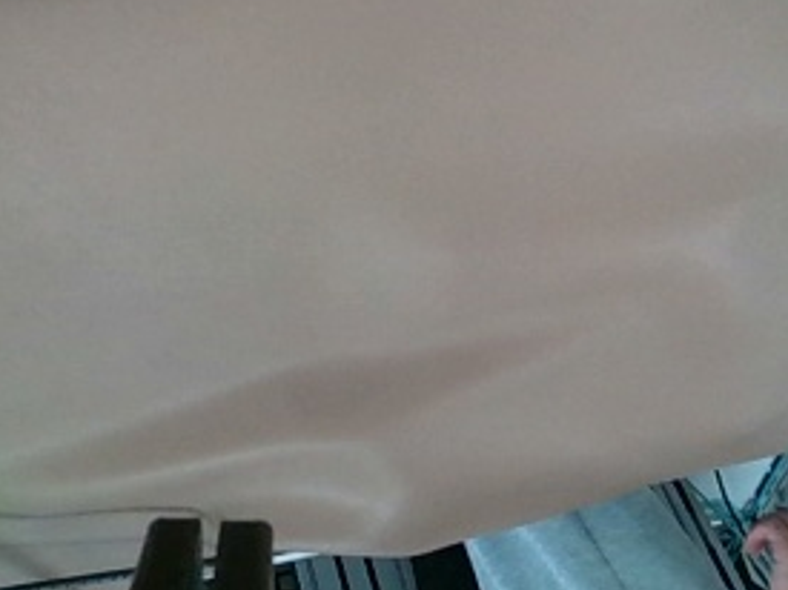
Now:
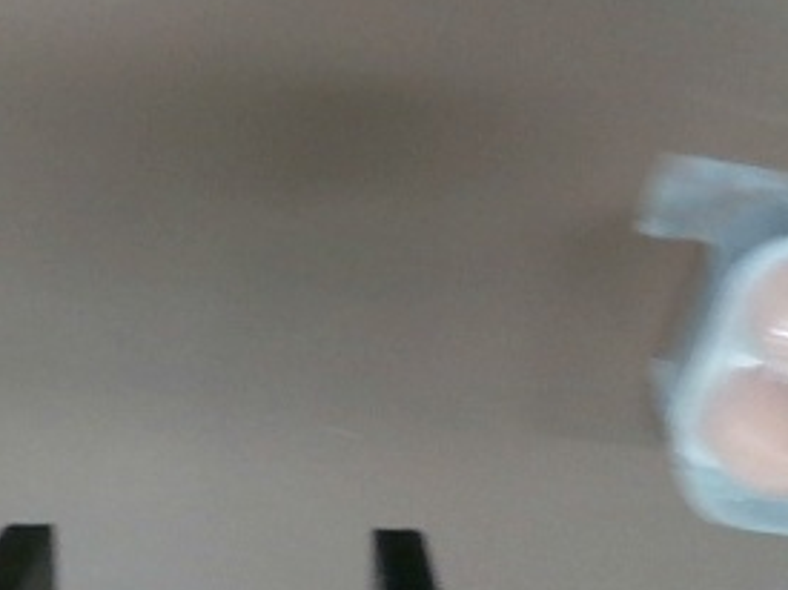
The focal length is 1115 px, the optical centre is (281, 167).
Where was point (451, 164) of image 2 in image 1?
out of view
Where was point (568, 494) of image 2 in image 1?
out of view
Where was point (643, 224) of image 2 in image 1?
out of view
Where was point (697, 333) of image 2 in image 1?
out of view
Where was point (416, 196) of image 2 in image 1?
out of view
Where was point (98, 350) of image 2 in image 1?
out of view
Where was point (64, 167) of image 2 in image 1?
out of view
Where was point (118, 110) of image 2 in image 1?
out of view
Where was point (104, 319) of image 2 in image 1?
out of view
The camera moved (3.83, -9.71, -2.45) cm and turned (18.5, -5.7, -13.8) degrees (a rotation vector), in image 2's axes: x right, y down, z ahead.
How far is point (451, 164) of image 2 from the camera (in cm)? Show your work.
Same point in image 1: out of view, so can't triangulate
Depth by eye ≈ 36.7 cm
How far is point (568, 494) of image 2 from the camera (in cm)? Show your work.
Same point in image 1: out of view, so can't triangulate
Depth by eye ≈ 43.4 cm
